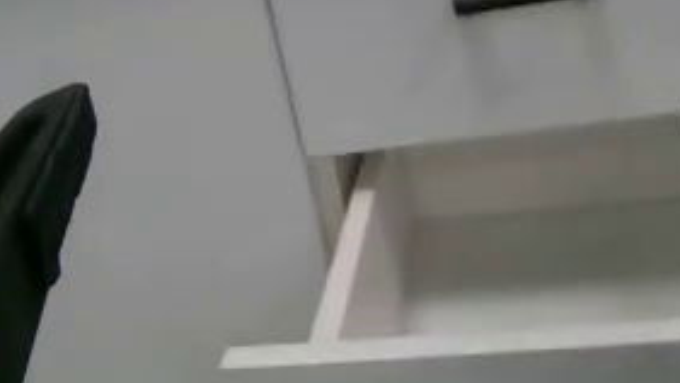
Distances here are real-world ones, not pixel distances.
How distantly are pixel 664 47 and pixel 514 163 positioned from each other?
10.34 inches

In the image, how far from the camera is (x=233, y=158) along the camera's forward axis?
0.66m

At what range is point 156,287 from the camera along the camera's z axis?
720 millimetres

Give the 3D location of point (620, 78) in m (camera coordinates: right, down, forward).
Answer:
(0.208, -0.084, 0.579)

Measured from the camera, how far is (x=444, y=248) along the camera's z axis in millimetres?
798

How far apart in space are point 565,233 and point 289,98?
331 mm

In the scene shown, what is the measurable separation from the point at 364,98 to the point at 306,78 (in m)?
0.05

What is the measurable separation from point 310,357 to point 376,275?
0.21 m

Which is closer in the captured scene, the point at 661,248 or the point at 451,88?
the point at 451,88

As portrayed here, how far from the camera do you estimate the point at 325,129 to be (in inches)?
24.94

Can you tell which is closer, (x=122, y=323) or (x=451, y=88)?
(x=451, y=88)

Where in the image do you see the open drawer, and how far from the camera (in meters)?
[543,279], 0.733 meters

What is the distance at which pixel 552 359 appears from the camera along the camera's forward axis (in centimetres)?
39.1

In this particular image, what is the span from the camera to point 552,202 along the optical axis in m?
0.82

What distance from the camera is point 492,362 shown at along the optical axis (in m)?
0.40

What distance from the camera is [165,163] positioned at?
2.188ft

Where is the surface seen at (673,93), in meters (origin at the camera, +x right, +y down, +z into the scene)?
(0.247, -0.073, 0.576)

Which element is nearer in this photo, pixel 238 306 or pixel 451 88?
pixel 451 88
